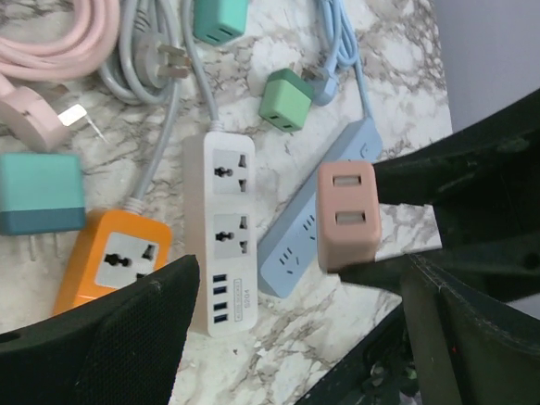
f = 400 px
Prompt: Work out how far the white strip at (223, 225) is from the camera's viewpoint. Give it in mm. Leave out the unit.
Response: 316

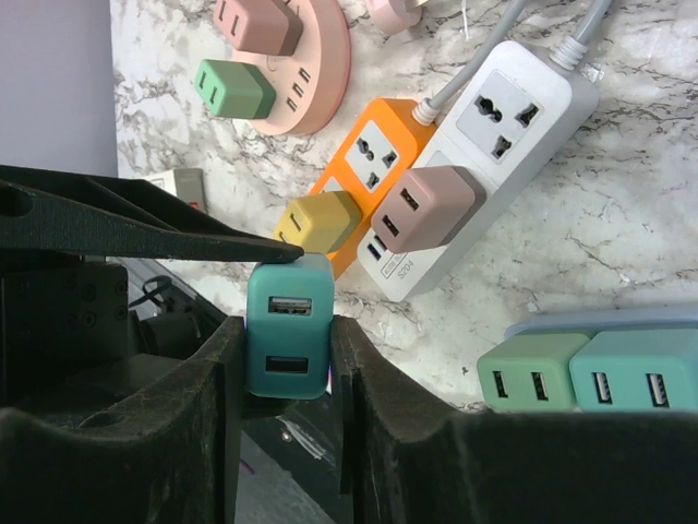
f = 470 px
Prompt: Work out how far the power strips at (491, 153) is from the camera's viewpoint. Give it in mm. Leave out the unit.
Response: 244

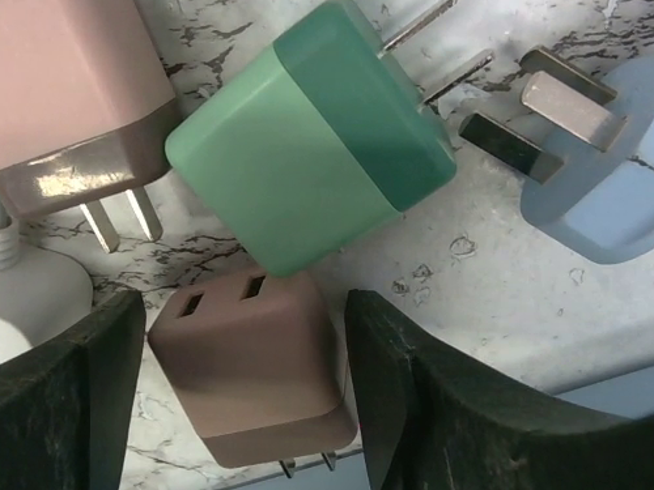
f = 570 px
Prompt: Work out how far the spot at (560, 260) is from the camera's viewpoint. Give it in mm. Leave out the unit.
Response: 143

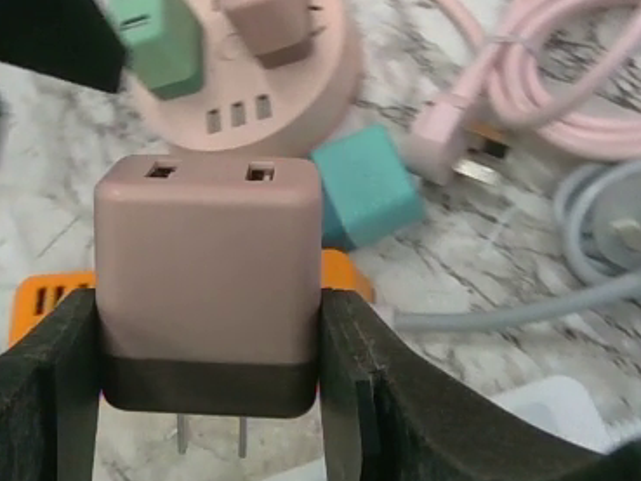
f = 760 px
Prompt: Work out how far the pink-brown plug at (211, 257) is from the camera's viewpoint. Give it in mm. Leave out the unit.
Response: 126

